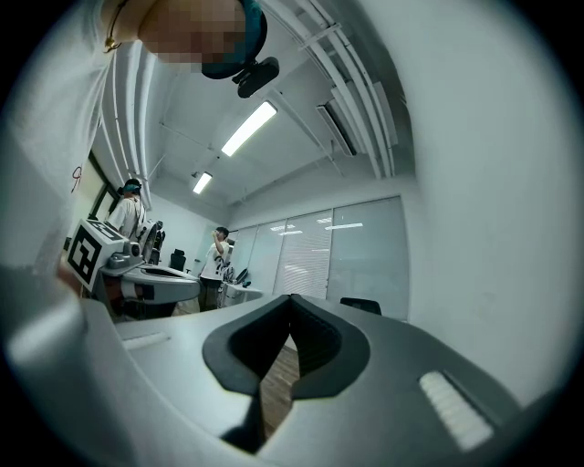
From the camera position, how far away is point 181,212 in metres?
3.958

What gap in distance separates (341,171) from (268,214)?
2.211 m

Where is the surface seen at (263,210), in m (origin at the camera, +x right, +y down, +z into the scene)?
(-0.954, -0.591, 4.090)

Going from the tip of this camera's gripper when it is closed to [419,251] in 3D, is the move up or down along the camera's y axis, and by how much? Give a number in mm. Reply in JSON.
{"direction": "down", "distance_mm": 234}

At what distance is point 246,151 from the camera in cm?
290.8

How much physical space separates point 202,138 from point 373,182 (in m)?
3.697

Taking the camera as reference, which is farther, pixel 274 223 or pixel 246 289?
pixel 274 223

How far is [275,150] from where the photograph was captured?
9.311 feet

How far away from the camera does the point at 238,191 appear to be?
4.421 meters

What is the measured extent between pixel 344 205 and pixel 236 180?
10.591ft

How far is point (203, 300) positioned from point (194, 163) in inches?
138.61

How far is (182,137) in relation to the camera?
2.318 metres

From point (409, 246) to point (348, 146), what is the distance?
174.3 cm

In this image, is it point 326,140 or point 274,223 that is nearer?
point 326,140

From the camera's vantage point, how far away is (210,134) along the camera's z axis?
2335mm

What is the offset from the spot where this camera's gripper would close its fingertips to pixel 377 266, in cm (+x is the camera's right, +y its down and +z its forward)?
(119.5, 48.2, 167.5)

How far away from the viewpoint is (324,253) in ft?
7.885

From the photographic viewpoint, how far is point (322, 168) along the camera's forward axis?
10.395 ft

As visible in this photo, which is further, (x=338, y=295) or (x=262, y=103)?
(x=338, y=295)

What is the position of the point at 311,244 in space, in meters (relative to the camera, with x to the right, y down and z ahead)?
(0.325, 0.293, 2.636)

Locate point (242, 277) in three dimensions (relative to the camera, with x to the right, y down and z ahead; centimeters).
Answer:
(-135.7, 124.3, 333.4)

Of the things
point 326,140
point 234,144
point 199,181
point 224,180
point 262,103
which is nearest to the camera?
point 262,103

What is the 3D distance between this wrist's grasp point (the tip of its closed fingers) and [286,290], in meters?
2.726

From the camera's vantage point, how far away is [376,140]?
1.653 m

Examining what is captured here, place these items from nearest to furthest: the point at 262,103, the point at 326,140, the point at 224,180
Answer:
the point at 262,103
the point at 326,140
the point at 224,180

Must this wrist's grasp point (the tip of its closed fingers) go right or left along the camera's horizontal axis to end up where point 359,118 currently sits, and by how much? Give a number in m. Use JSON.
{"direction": "right", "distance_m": 0.826}

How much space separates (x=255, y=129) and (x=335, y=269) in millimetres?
2542
